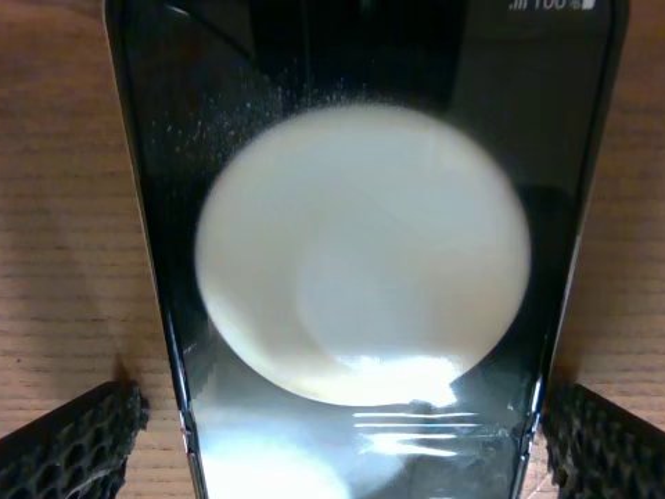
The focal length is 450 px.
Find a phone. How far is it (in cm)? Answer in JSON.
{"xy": [496, 64], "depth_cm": 6.8}
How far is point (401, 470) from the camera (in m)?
0.099
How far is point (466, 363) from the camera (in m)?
0.088
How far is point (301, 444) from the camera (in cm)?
9.7
